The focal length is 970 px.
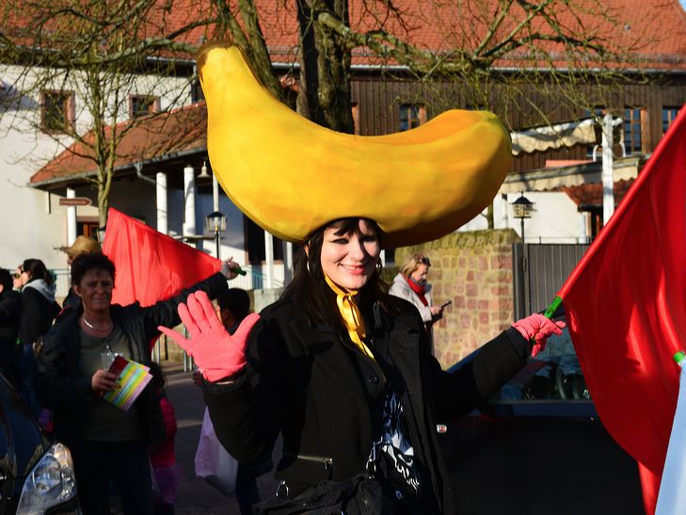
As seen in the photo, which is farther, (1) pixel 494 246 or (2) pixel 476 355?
(1) pixel 494 246

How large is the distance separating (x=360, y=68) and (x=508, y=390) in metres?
24.7

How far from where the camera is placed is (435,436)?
8.97ft

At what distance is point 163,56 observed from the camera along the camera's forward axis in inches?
608

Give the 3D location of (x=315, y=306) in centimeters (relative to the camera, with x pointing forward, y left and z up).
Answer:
(280, 8, -14)

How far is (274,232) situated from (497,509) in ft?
8.04

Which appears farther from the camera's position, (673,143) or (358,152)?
(673,143)

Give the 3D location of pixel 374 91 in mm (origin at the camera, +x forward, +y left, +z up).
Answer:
(30162, -962, 5131)

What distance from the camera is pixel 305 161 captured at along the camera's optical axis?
2.70m

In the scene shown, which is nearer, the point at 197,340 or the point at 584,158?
the point at 197,340

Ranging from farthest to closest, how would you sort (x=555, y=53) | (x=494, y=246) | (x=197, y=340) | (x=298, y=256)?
(x=555, y=53), (x=494, y=246), (x=298, y=256), (x=197, y=340)

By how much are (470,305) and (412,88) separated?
5087mm

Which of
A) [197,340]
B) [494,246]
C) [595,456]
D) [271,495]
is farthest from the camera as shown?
[494,246]

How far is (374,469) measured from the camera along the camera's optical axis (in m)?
2.62

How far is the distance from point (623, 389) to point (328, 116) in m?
7.31

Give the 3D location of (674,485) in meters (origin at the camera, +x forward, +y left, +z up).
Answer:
(2.79, -0.95, -0.66)

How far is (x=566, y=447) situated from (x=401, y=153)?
92.0 inches

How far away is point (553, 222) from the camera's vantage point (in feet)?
99.9

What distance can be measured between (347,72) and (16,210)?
18323 millimetres

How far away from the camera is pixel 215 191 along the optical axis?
23.3 metres

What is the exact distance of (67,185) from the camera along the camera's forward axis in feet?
85.2

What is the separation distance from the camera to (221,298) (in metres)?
5.89

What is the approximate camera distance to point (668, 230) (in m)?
3.39
